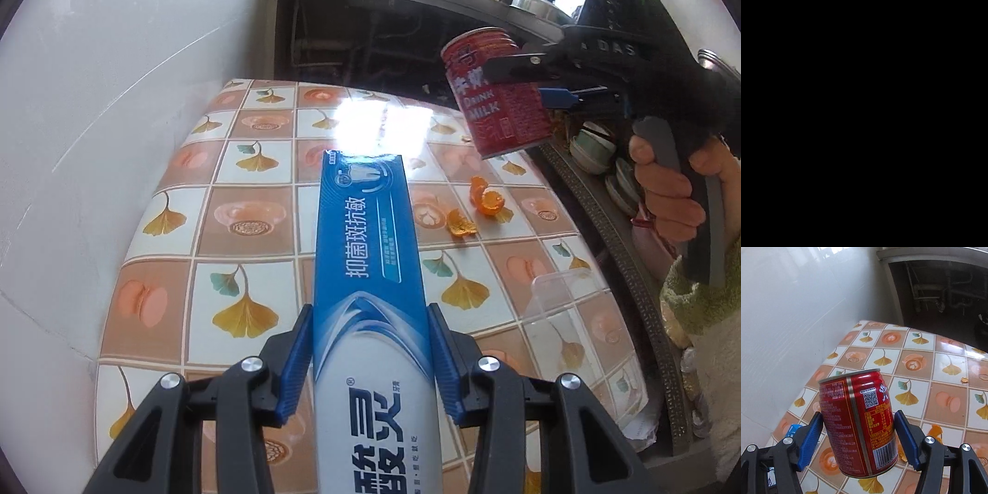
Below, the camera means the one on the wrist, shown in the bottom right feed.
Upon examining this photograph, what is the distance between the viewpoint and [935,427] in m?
0.220

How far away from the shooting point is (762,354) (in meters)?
0.308

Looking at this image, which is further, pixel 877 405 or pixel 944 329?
pixel 944 329

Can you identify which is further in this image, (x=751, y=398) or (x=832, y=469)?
(x=751, y=398)

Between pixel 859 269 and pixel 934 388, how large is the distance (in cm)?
67.3

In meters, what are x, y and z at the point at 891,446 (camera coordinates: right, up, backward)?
(0.023, -0.061, -0.097)

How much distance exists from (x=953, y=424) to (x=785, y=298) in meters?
0.549

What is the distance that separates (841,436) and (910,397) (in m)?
0.230

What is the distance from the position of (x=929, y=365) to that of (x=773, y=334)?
0.446 metres

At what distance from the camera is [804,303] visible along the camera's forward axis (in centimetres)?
38.8

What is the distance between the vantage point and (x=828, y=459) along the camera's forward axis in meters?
0.244

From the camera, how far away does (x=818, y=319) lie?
1.496 ft

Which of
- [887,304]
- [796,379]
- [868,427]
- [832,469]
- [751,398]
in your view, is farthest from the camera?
[887,304]

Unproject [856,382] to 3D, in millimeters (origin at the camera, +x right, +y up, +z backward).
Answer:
(-5, -9, -97)

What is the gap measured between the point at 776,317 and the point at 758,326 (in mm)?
63

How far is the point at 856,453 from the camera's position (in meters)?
0.089

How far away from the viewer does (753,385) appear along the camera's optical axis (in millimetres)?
293

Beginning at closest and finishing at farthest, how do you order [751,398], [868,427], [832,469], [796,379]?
[868,427] → [832,469] → [751,398] → [796,379]

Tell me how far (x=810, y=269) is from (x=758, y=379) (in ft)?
1.380

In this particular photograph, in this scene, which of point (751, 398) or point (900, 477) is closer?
point (900, 477)

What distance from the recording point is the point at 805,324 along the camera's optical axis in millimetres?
413

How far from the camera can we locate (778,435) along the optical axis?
1.018 ft

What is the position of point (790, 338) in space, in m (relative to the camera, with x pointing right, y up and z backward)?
(-0.234, 0.106, -0.379)
